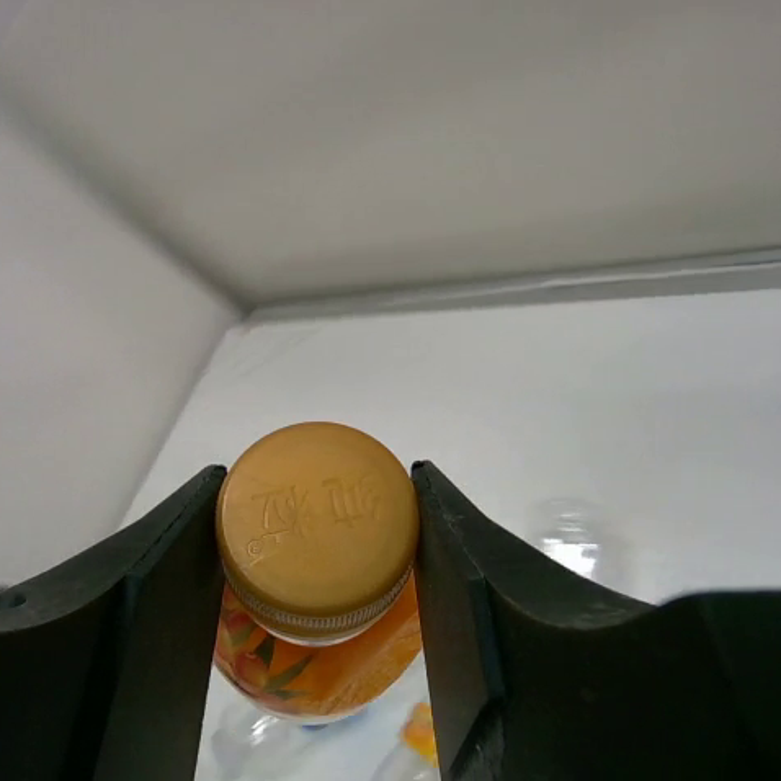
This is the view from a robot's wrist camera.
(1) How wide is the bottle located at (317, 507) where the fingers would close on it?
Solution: About 0.033 m.
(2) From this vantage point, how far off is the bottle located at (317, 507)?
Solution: About 0.121 m.
